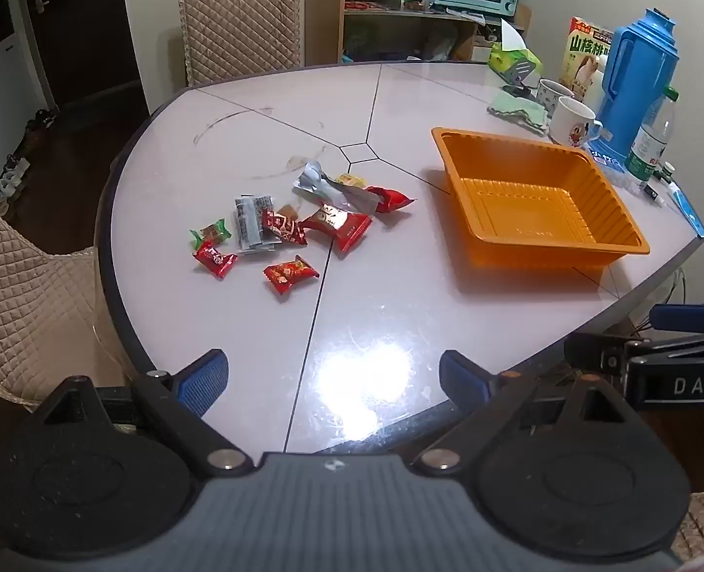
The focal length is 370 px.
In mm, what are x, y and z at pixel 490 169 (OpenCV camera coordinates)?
(203, -167, 487)

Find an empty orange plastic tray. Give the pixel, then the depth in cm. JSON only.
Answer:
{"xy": [534, 200], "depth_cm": 48.5}

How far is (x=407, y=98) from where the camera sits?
0.652 m

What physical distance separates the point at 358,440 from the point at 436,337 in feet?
0.414

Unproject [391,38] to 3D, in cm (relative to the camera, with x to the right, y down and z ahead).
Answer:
(20.1, -116.1, 143.8)

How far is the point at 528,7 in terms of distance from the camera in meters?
1.120

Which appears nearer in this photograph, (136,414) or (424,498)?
(424,498)

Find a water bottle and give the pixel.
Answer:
[653,141]

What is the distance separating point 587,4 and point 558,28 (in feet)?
0.670

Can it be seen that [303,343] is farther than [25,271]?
No

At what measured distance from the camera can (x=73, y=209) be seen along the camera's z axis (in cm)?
139.9

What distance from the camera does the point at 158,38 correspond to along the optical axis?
107.9cm

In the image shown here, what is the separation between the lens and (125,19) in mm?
1771

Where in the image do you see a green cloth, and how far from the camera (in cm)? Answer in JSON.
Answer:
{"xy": [521, 107], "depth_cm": 63.6}

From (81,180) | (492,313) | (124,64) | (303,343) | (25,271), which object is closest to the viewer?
(303,343)

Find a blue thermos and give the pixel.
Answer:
(638, 73)

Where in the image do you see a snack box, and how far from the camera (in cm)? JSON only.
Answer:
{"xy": [583, 54], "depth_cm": 62.9}

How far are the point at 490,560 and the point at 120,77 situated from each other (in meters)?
3.262

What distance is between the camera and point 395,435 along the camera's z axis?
0.950ft

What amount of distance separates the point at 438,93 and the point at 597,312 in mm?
549

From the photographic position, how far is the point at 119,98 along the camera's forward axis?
6.888 feet

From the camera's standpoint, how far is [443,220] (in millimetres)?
444
